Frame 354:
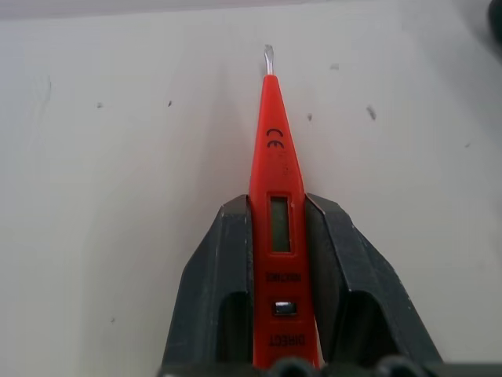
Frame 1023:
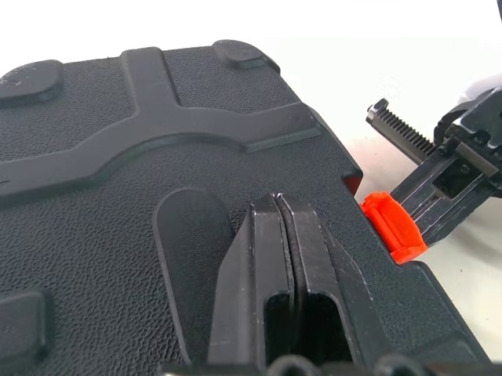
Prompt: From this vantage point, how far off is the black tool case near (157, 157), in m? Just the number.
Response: 0.111

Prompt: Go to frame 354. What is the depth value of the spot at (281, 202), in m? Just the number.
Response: 0.087

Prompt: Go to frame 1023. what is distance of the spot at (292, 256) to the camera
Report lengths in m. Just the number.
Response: 0.066

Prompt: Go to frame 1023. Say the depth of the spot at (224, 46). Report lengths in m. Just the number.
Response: 0.153

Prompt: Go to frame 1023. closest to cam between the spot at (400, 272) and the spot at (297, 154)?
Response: spot at (400, 272)

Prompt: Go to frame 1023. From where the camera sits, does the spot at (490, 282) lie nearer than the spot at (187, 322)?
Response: Nope.

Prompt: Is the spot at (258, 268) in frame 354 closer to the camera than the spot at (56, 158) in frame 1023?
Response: Yep.

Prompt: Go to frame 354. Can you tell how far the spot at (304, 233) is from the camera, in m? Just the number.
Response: 0.084

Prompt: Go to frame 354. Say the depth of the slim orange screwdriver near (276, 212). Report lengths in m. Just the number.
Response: 0.086

